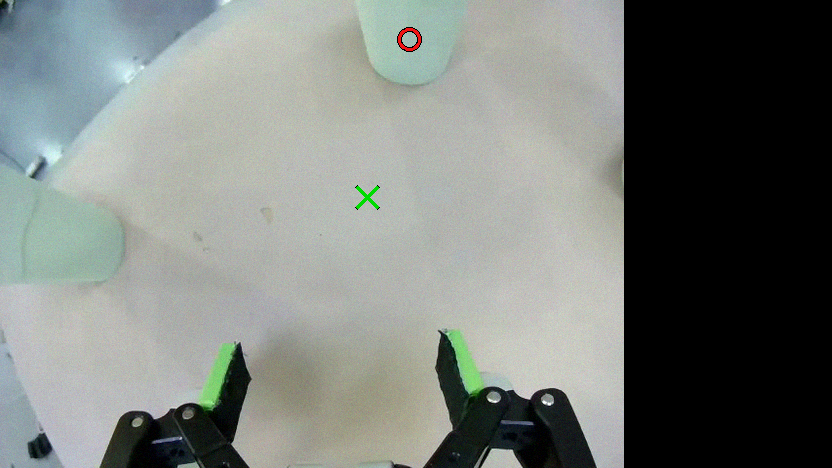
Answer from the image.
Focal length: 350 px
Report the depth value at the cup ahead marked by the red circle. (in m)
0.187
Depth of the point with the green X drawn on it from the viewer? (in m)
0.248
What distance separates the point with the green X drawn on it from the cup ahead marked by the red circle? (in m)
0.113
